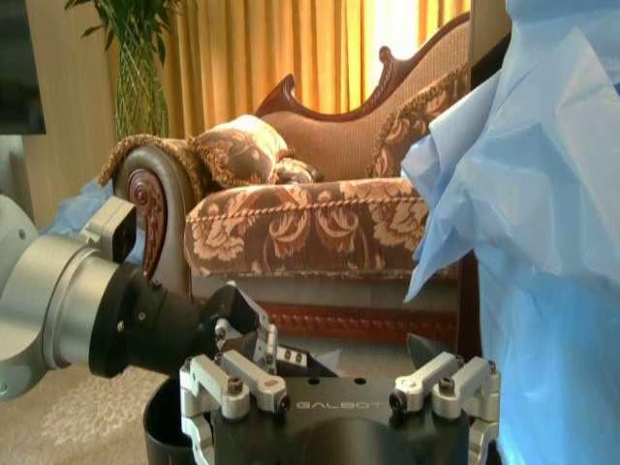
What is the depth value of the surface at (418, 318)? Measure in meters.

1.028 meters from the camera.

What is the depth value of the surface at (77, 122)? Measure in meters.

2.381 meters from the camera.

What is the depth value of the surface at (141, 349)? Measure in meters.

0.237 meters from the camera.

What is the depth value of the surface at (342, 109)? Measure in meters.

2.484 meters from the camera.

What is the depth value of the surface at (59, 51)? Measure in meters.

2.178 meters from the camera.

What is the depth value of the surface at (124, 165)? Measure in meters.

1.144 meters from the camera.

